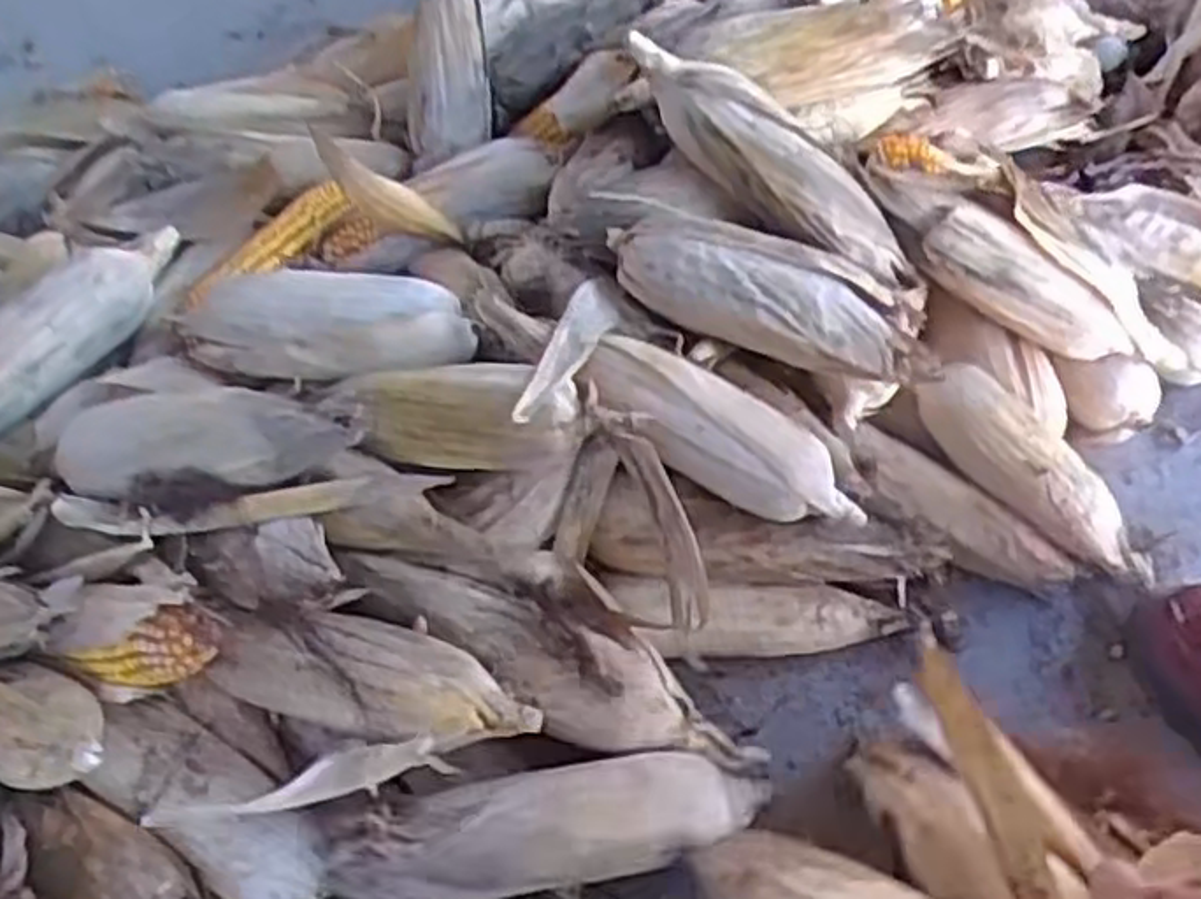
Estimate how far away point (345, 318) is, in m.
0.704
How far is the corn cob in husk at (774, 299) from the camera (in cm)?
73.5
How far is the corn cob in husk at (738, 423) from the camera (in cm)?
69.9
